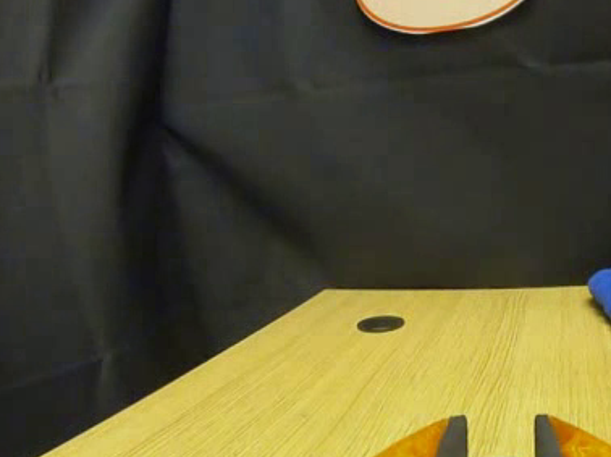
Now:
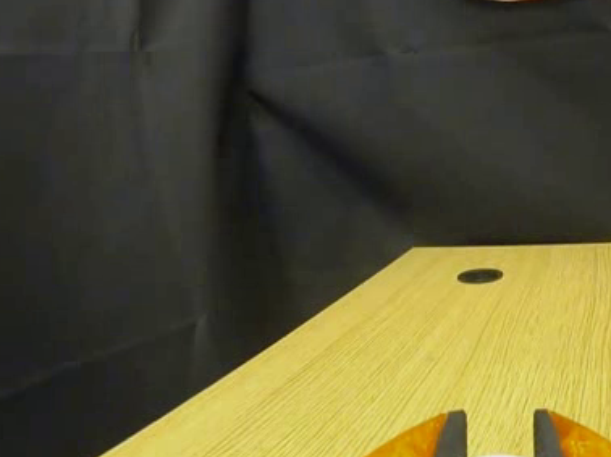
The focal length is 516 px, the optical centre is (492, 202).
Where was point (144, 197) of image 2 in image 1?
[50, 234]
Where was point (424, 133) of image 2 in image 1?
[331, 171]
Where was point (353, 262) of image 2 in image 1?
[265, 301]
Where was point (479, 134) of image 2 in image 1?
[385, 174]
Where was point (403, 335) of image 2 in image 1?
[283, 387]
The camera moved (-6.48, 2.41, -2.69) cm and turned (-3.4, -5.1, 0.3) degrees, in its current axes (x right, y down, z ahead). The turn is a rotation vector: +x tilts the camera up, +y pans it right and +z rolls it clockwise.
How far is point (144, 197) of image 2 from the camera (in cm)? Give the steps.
Same point in image 1: (50, 234)
Lens distortion: too large to triangulate
Estimated depth ~ 52.4 cm
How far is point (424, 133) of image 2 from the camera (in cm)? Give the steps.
Same point in image 1: (331, 171)
Lens distortion: too large to triangulate
Estimated depth ~ 74.5 cm
